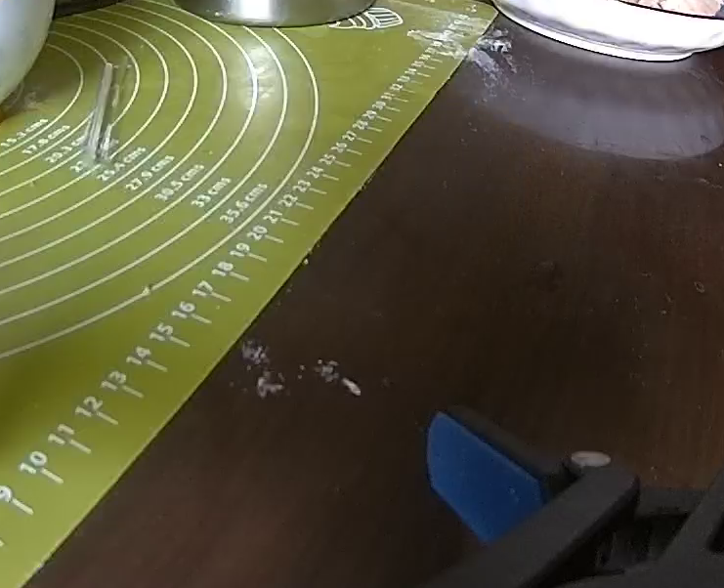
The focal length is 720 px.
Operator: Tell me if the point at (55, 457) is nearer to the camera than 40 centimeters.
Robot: yes
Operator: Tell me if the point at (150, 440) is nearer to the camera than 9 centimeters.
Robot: no
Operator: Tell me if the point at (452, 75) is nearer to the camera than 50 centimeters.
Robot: yes
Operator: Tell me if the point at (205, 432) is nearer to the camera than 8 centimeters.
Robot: no
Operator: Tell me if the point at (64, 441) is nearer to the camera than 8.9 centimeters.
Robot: no
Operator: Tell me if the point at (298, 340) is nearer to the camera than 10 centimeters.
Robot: no
